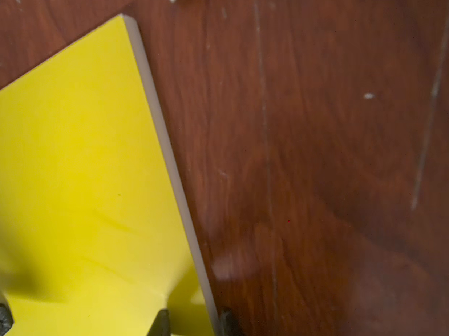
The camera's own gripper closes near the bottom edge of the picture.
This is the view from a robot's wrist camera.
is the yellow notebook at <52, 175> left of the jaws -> Yes.
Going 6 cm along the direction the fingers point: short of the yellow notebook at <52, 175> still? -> No.
